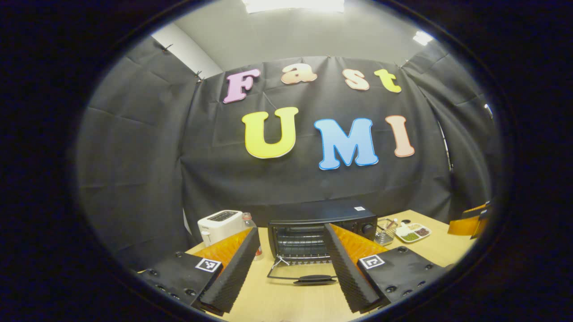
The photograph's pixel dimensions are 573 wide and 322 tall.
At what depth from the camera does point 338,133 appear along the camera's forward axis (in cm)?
77.7

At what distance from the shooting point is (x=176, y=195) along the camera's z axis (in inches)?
27.75

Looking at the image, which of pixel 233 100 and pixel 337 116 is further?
pixel 233 100

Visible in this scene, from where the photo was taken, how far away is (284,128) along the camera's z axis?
2.683 ft

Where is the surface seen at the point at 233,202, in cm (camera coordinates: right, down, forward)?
(-32.7, 27.1, 80.4)

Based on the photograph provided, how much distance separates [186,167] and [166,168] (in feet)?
0.54

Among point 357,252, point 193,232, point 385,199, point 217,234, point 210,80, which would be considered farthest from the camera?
point 210,80

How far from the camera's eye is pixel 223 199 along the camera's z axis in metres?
0.81

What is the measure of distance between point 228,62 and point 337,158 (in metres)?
2.95

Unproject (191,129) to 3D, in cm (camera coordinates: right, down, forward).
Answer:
(-71.0, -28.8, 87.3)

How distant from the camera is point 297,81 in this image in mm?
897

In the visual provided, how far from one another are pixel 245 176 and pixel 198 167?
357 millimetres

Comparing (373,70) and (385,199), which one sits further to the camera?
(373,70)

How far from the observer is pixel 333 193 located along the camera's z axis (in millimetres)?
745

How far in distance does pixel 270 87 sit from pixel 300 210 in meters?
0.95

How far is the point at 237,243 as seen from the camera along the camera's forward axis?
104 mm

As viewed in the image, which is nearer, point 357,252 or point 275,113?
point 357,252

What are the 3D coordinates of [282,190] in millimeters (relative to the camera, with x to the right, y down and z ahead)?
(-26, 170, 781)

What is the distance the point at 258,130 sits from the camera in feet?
2.75

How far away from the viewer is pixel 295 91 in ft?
2.87

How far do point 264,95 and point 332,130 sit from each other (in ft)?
1.84

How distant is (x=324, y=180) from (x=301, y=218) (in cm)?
37.1

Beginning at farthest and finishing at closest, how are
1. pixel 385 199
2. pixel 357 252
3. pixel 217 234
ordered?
pixel 385 199 > pixel 217 234 > pixel 357 252
